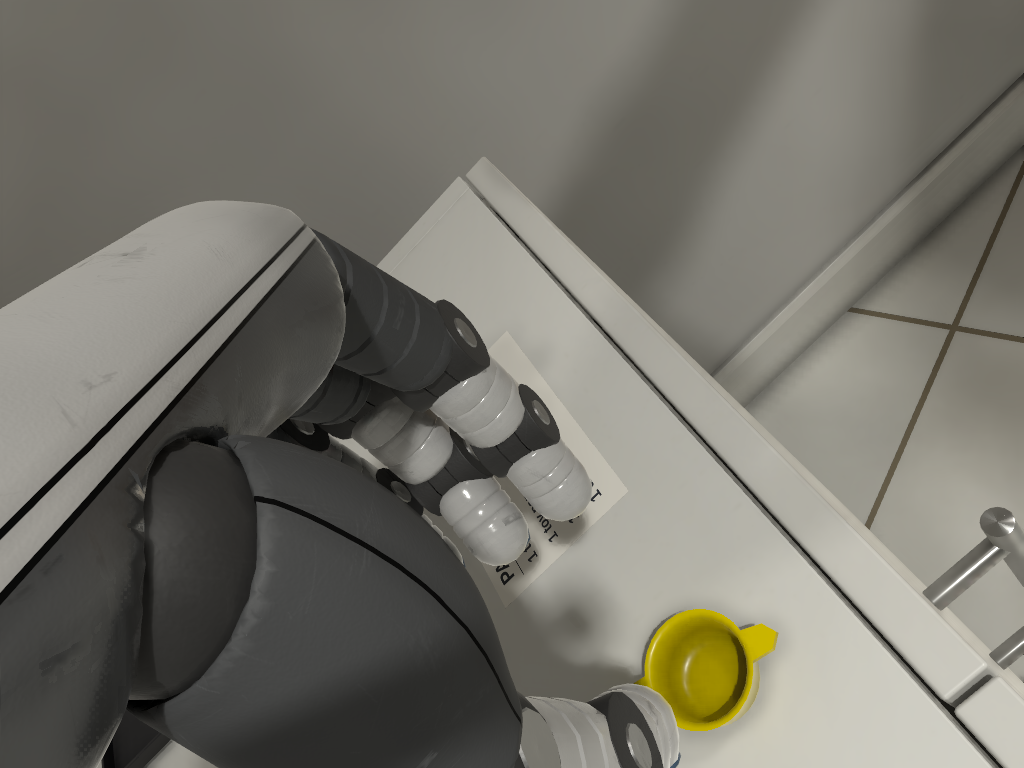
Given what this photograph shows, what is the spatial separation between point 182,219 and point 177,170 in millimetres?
650

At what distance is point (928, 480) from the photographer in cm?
106.6

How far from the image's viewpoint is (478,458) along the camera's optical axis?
0.796ft

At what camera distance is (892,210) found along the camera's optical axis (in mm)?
1149

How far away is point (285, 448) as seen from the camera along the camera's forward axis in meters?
0.111

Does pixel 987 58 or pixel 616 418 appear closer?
pixel 616 418

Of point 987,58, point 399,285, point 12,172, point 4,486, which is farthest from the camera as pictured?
point 987,58

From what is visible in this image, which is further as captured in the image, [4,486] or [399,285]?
[399,285]

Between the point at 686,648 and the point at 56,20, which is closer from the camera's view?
the point at 686,648

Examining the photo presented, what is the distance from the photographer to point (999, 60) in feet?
3.538

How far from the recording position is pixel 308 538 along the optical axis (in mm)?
102

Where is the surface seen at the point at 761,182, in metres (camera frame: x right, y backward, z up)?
(0.303, -1.030, 0.245)

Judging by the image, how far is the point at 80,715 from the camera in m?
0.082

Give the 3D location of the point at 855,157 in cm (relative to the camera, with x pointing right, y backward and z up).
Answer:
(43.4, -107.3, 28.6)

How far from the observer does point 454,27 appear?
2.493ft

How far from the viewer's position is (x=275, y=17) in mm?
693

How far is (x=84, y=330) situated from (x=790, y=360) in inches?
48.58

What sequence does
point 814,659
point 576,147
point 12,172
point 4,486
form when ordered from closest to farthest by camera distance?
point 4,486 → point 814,659 → point 12,172 → point 576,147

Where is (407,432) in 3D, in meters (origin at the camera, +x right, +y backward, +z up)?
(-0.030, -0.246, -0.014)

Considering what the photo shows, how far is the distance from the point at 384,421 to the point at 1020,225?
1.162 metres

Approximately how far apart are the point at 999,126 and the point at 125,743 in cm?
121.7

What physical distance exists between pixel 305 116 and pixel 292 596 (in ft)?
2.359

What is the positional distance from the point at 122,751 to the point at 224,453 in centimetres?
47.2
